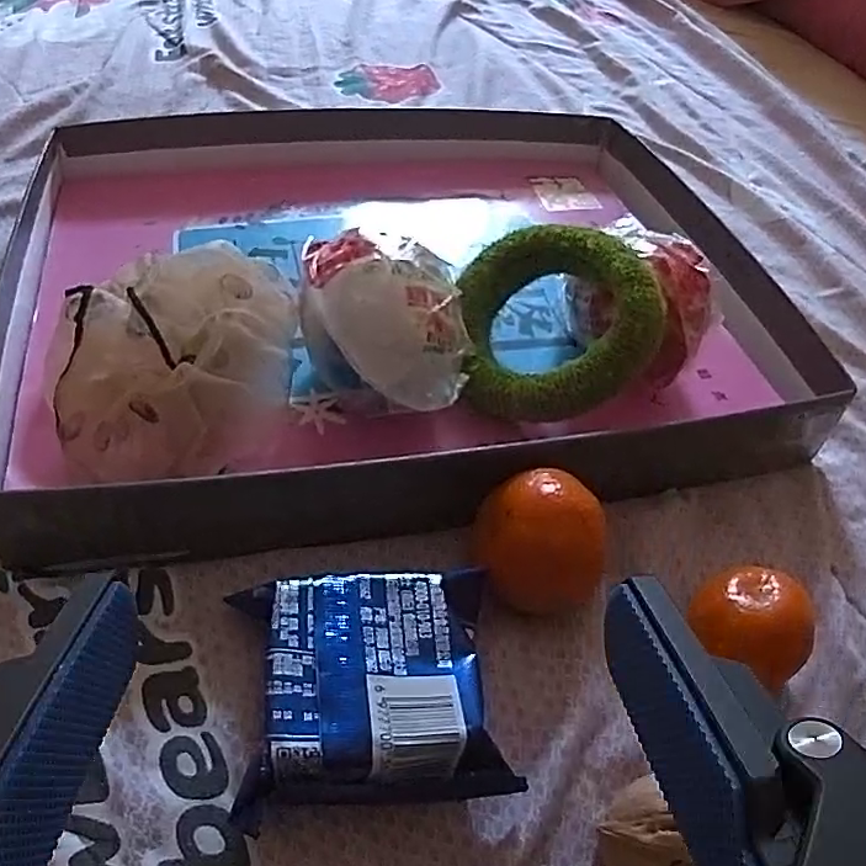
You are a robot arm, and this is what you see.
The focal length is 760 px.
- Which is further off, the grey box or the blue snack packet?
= grey box
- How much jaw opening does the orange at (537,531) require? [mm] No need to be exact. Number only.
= 36
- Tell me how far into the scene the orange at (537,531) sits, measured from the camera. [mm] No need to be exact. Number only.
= 195
